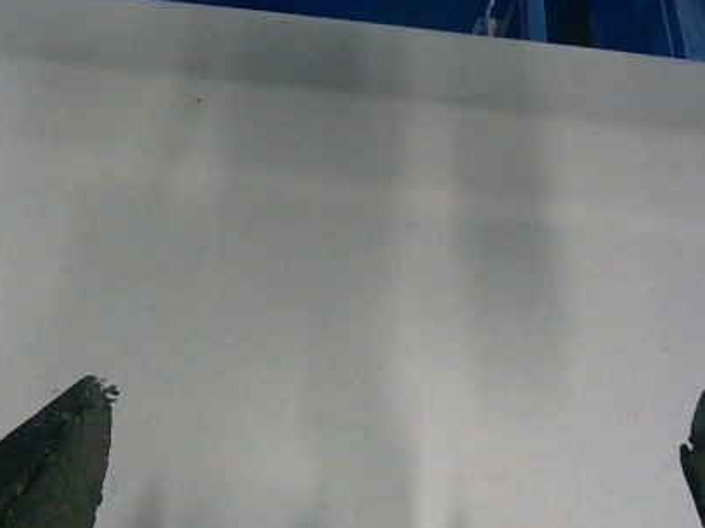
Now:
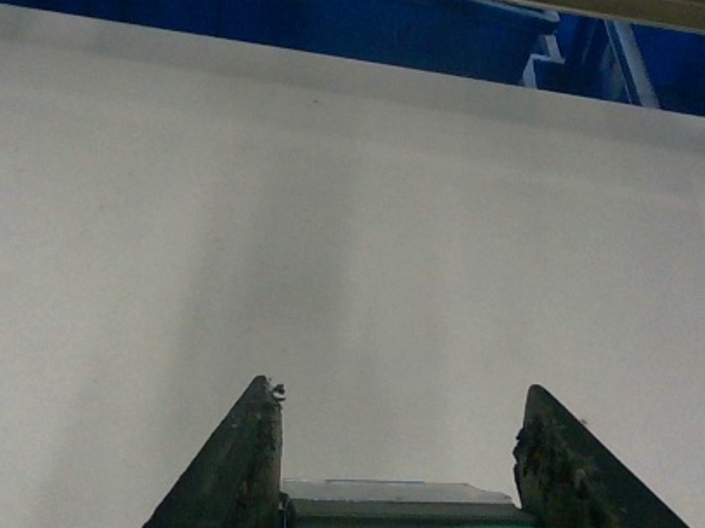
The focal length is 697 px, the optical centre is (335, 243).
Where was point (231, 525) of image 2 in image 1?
on the gripper
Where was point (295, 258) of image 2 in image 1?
[162, 402]
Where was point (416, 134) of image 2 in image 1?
[349, 147]
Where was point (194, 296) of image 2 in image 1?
hidden
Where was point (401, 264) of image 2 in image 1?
[320, 393]
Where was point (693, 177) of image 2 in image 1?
out of view
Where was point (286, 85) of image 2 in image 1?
[154, 74]
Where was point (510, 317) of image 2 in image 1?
[477, 474]
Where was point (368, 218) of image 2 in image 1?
[273, 315]
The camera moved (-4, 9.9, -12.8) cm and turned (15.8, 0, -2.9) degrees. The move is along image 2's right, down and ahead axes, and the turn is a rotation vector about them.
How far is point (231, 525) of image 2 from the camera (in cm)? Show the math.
Same point in image 1: it moves with the camera, so can't triangulate
Estimated depth ~ 7.0 cm
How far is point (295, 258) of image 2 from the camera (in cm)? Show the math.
Same point in image 1: (162, 402)
Lens distortion: small
With the camera's turn undone = (162, 402) rotated by (-15.8, 0, 2.9) degrees = (129, 613)
Parallax in y = 613 - 258 = 355 px
Pixels from centre = 613 - 243 = 370 px
Depth = (focal length * move down - pixels from centre * move ahead) / parallax = (697 * 9.9 - 370 * (-12.8)) / 355 = (6900.3 - (-4736)) / 355 = 11636.3 / 355 = 32.8 cm
